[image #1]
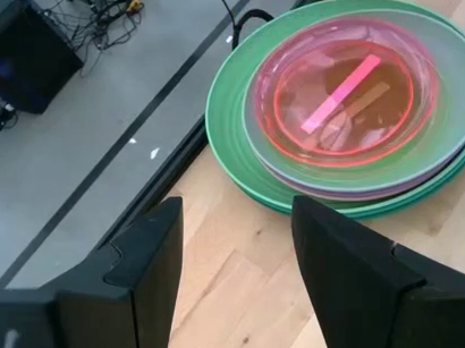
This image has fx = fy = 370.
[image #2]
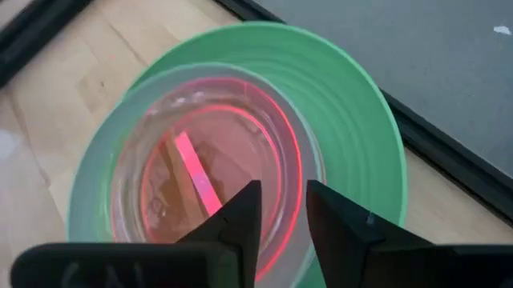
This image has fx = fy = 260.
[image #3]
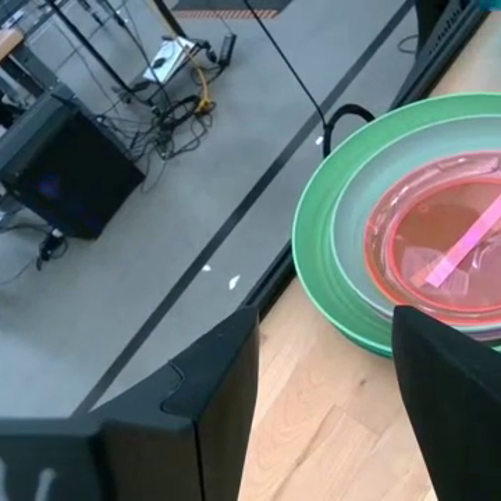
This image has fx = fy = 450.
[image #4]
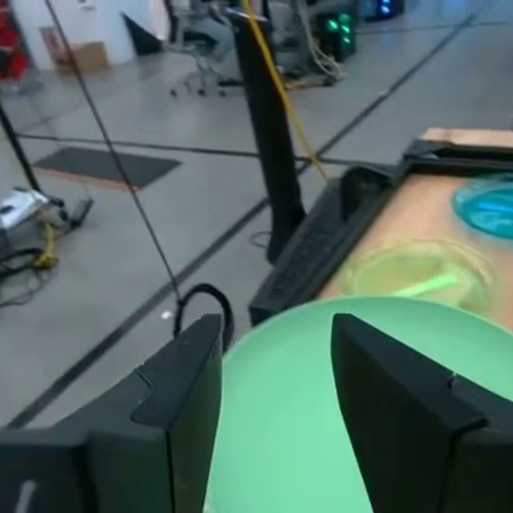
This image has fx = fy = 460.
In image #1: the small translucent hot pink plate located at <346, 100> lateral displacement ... right 12.4 cm
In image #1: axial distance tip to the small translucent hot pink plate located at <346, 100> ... 24.2 cm
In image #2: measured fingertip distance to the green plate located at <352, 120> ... 8.6 cm
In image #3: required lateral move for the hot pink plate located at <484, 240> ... right
